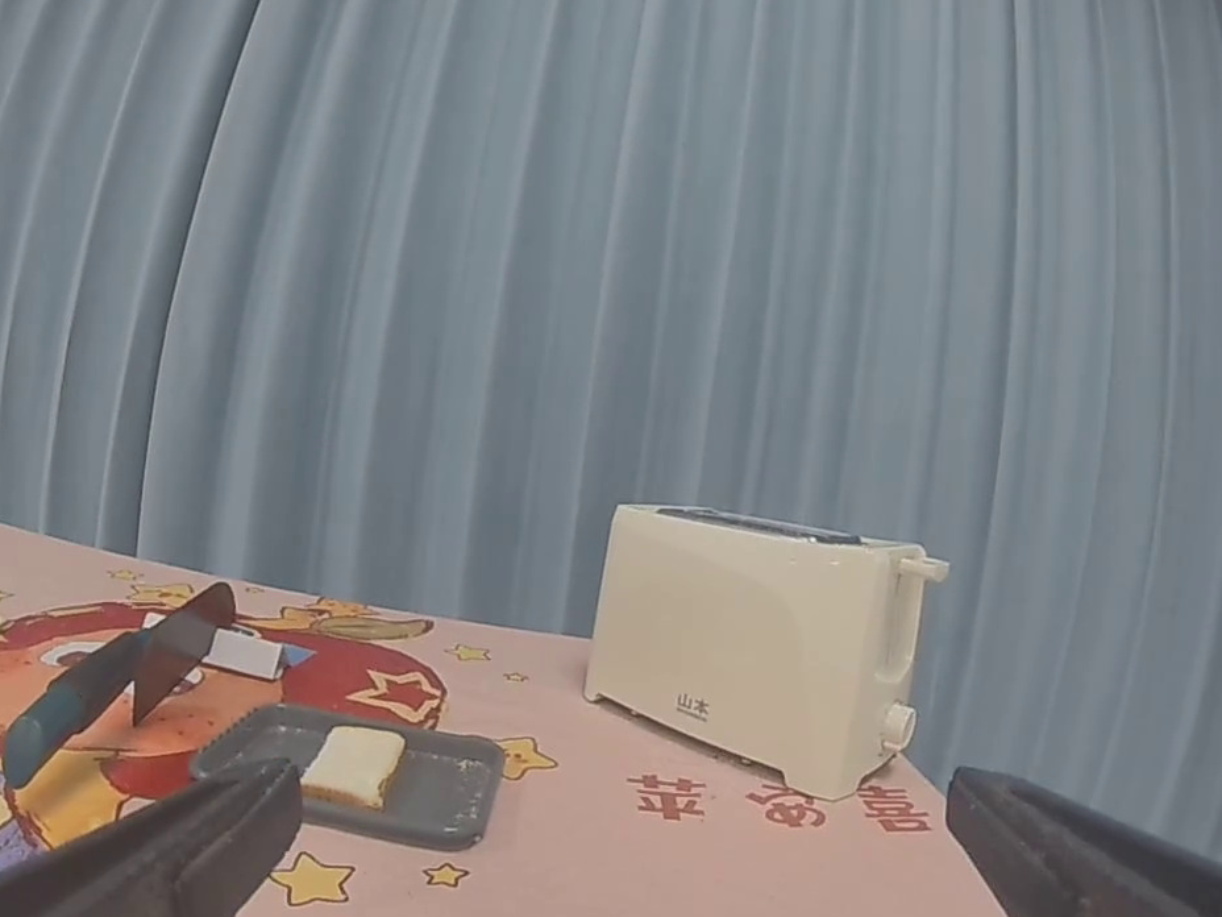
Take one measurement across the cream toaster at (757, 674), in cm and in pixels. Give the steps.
Real size ≈ 15.7 cm
Endpoints: (743, 757), (783, 523)
Apparent size = sqrt((783 - 743)^2 + (757 - 523)^2) = 237 px
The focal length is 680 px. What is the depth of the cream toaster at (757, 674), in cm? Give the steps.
Depth = focal length * real size / apparent size = 680 * 15.7 / 237 = 45.0 cm
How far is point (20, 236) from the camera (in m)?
1.149
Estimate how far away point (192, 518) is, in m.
1.157
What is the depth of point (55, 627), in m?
0.431
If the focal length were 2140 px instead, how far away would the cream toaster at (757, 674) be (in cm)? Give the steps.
Depth = focal length * real size / apparent size = 2140 * 15.7 / 237 = 141.8 cm
